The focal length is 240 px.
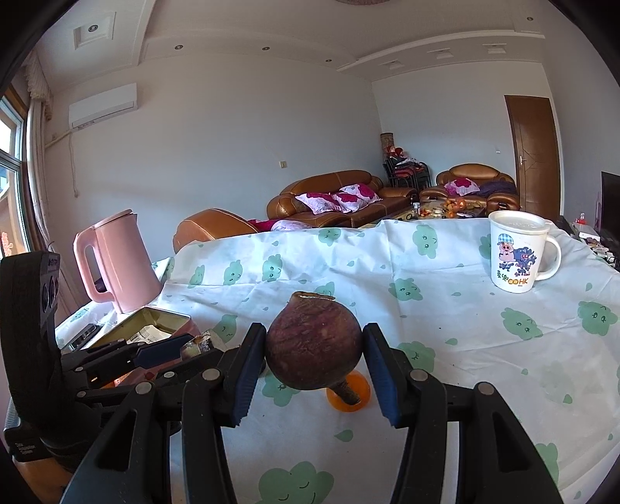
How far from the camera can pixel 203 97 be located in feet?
6.59

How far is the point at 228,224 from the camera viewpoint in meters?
1.39

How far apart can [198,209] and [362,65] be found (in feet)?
11.79

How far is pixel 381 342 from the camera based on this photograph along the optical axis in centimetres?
9.8

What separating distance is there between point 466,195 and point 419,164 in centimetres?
141.2

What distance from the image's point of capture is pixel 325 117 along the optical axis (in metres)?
3.20

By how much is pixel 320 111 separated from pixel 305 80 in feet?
1.97

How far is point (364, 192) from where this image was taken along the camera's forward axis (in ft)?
10.08

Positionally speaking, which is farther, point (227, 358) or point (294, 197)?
point (294, 197)

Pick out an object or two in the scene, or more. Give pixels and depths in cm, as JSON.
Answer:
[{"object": "pink kettle", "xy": [116, 260], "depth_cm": 38.8}, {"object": "white cartoon mug", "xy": [517, 252], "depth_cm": 21.9}, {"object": "dark purple-brown round fruit", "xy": [314, 345], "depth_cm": 9.9}]

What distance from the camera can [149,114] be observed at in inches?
65.75

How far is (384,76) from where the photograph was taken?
342.1 cm

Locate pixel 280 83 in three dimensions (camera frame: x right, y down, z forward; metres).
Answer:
(-0.457, -2.579, 2.584)

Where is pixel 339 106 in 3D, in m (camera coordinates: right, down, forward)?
(0.442, -2.710, 3.339)

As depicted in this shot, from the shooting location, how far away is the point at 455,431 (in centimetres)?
11.9

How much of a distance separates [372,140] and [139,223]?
404.7cm

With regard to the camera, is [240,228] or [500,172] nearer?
[240,228]

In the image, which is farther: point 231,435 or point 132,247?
point 132,247
